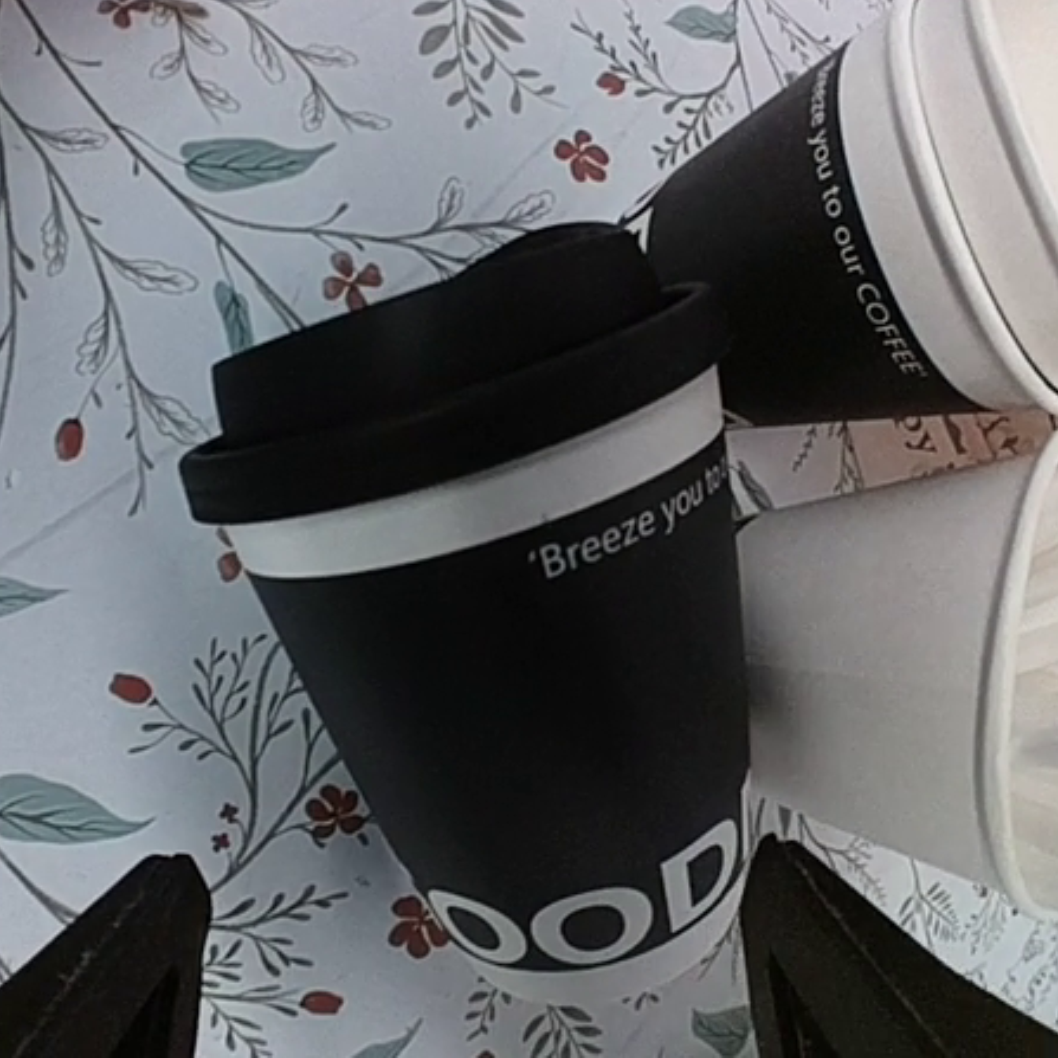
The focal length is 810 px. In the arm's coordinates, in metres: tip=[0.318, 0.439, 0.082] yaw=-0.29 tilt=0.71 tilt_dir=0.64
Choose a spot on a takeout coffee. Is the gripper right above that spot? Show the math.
Takeout coffee: at (502, 633)
Where the gripper would land: (395, 842)
Offset right in the image ~ 0.003 m
Offset up in the image ~ 0.034 m
Image right, in the arm's axes = (cos(yaw), sin(yaw)) = (cos(-0.29), sin(-0.29)) = (0.958, -0.286)
Image up, in the arm's axes = (-sin(yaw), cos(yaw)) = (0.286, 0.958)
Move = offset right * image right + offset up * image up = 0.003 * (0.958, -0.286) + 0.034 * (0.286, 0.958) = (0.013, 0.032) m
Goal = tip + move = (0.318, 0.439) + (0.013, 0.032) = (0.331, 0.471) m
Distance to move = sqrt(0.013**2 + 0.032**2) = 0.035 m
Lined up (within 0.02 m)? 0.035 >= 0.02, so no
